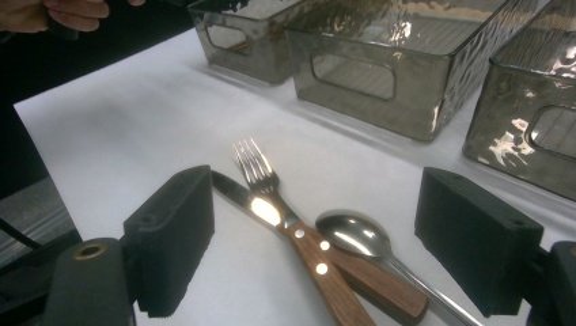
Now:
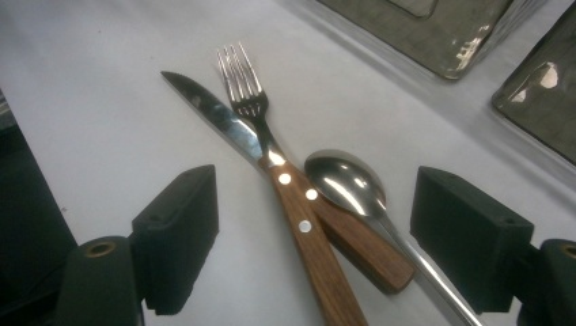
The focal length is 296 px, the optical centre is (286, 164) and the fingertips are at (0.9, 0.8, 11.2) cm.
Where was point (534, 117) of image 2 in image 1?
[499, 157]
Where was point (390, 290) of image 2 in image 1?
[409, 319]
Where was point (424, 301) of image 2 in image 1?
out of view
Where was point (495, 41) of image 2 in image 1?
[452, 107]
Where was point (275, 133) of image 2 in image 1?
[288, 202]
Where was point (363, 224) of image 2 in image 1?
[374, 265]
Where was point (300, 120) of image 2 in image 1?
[308, 189]
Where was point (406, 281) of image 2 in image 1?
[422, 310]
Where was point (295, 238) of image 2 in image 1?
[315, 280]
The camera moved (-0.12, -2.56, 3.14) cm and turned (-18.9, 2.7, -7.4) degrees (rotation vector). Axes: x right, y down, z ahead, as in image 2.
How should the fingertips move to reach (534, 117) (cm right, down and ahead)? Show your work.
Same point in image 1: (499, 157)
Lens distortion: small
Corrected for the turn = (499, 157) rotated by (18.9, -2.7, 7.4) degrees = (493, 85)
Shift in x = 493 − 534 = -41 px
Pixels from centre = 493 − 286 = 207 px
Depth = (focal length × move right − pixels from centre × move ahead) / shift = (296 × (-0.12) − 207 × 3.14) / (-41) = (-35.52 − 649.98) / (-41) = -685.5 / (-41) = 16.7 cm
Right of the camera = (x − centre x) × depth / focal length = (534 − 286) × 16.7 / 296 = 14.0 cm
Down from the camera = (y − centre y) × depth / focal length = (117 − 164) × 16.7 / 296 = -2.7 cm
Offset = (right, down, depth) − fingertips = (14.0, -2.7, 16.7) − (0.9, 0.8, 11.2) = (13.1, -3.5, 5.5) cm
Would closing now pinch that exact spot? no
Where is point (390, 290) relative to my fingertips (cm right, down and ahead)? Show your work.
Same point in image 1: (409, 319)
Lens distortion: small
Corrected for the turn = (409, 319) rotated by (18.9, -2.7, 7.4) degrees = (368, 220)
Shift in y = 220 − 290 = -70 px
Pixels from centre = 220 − 164 = 56 px
Depth = (focal length × move down − pixels from centre × move ahead) / shift = (296 × (-2.56) − 56 × 3.14) / (-70) = (-757.76 − 175.84) / (-70) = -933.6 / (-70) = 13.3 cm
Right of the camera = (x − centre x) × depth / focal length = (390 − 286) × 13.3 / 296 = 4.7 cm
Down from the camera = (y − centre y) × depth / focal length = (290 − 164) × 13.3 / 296 = 5.7 cm
Offset = (right, down, depth) − fingertips = (4.7, 5.7, 13.3) − (0.9, 0.8, 11.2) = (3.8, 4.9, 2.1) cm
Would closing now pinch that exact spot? no
